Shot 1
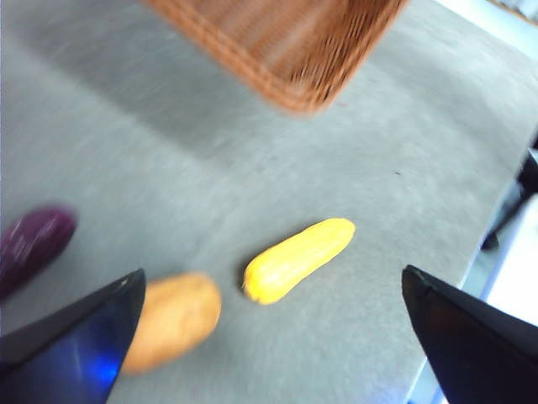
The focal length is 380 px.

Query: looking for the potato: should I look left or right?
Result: left
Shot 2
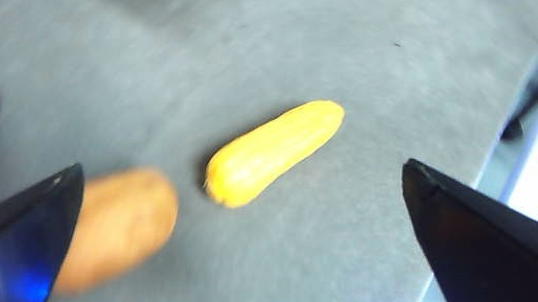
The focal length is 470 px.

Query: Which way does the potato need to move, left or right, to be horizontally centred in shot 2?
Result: right
